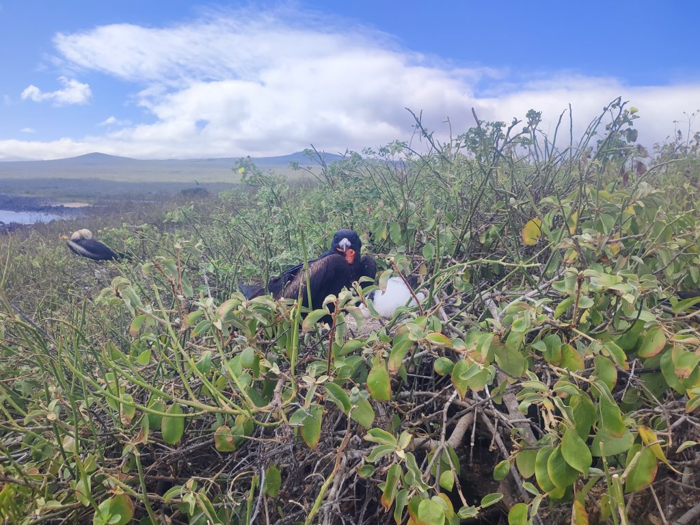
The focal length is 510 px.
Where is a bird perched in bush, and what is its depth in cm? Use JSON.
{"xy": [321, 273], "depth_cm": 147.6}
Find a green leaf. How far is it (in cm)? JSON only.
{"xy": [609, 411], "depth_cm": 63.3}
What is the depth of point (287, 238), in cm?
141.1
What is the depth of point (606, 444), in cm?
67.6
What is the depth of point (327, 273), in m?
1.475
